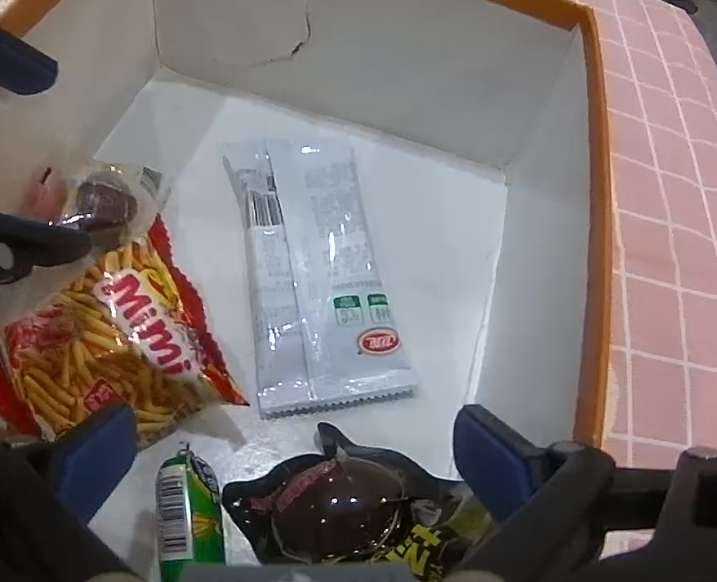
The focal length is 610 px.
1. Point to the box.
(595,173)
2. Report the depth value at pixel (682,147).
378 mm
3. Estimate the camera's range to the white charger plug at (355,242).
I can't tell, because I don't see any white charger plug.
